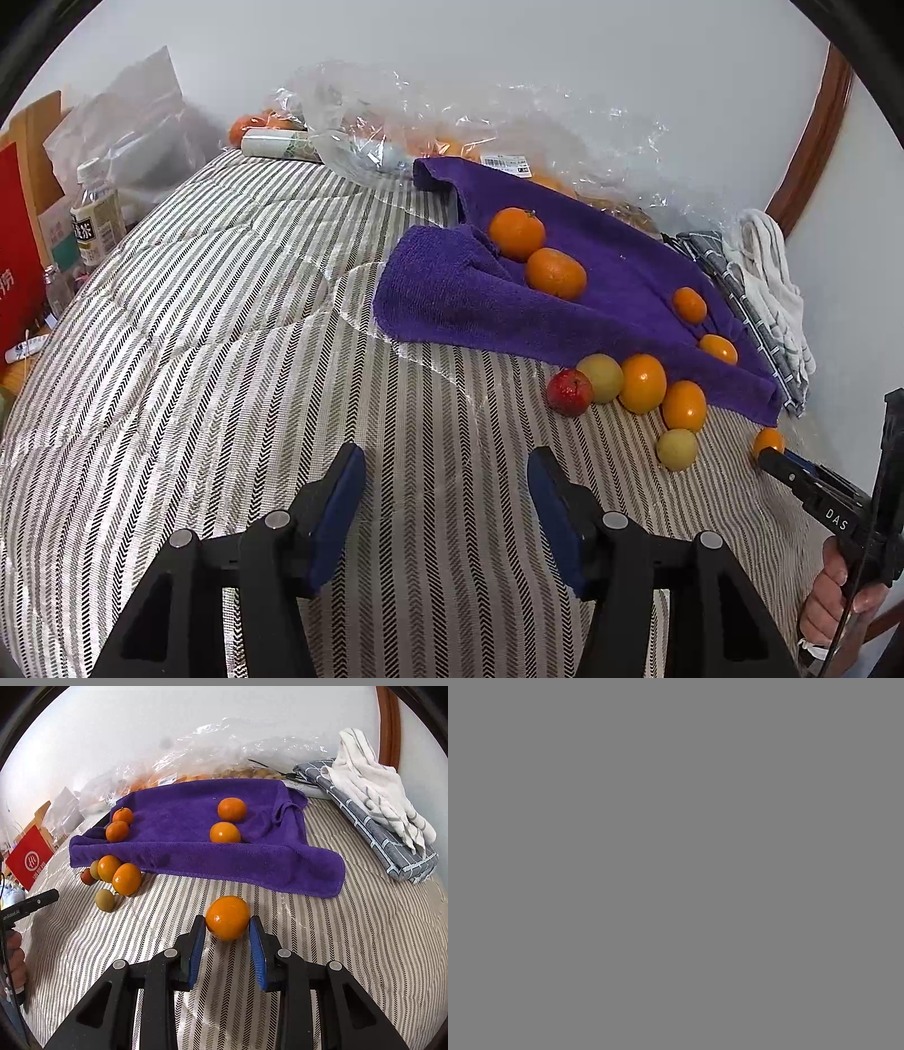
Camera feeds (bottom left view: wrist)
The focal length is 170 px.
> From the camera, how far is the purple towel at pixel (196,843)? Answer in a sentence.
Seen from the camera, the purple towel at pixel (196,843) lies at a depth of 15.2 cm.
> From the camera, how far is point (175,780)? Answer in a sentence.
Seen from the camera, point (175,780) lies at a depth of 35.7 cm.
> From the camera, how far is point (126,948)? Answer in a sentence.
Seen from the camera, point (126,948) lies at a depth of 12.7 cm.
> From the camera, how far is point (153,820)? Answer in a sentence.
Seen from the camera, point (153,820) lies at a depth of 26.9 cm.
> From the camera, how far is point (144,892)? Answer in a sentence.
Seen from the camera, point (144,892) lies at a depth of 16.9 cm.
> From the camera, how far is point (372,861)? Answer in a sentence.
Seen from the camera, point (372,861) lies at a depth of 16.5 cm.
